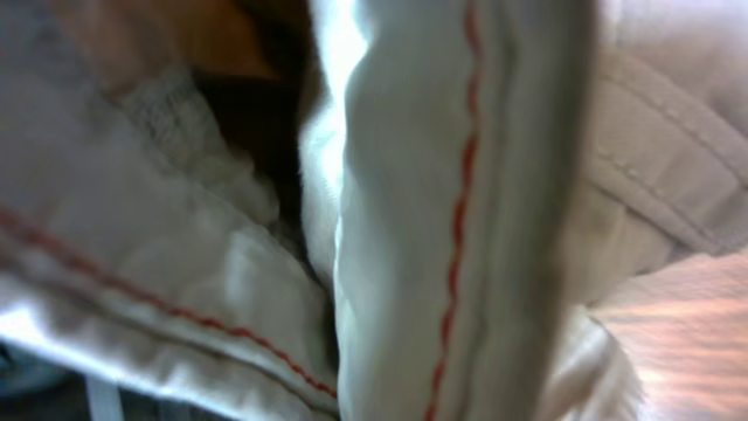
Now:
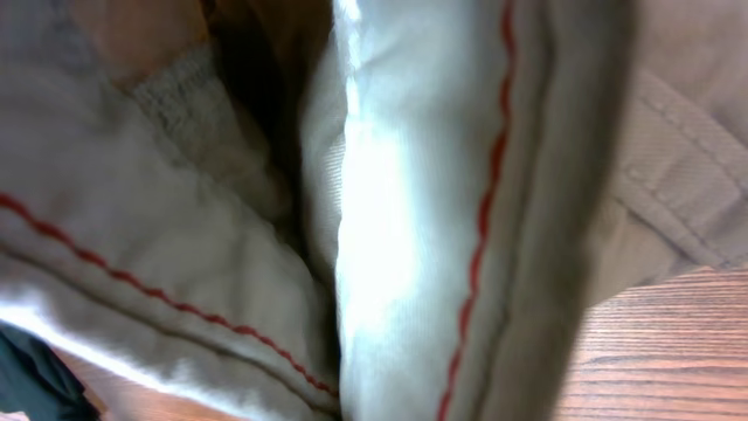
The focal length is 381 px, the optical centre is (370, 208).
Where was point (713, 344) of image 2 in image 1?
out of view
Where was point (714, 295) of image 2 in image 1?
out of view
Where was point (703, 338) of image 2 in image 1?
out of view
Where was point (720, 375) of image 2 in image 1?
out of view
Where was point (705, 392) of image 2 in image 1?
out of view
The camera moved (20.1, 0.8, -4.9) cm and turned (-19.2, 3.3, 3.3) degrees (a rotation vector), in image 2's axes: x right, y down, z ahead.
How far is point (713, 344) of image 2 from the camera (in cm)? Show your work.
In image 1: out of view, so can't triangulate
Depth by eye ≈ 20.7 cm
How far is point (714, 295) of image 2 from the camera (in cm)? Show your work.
In image 1: out of view, so can't triangulate
Depth by eye ≈ 19.5 cm
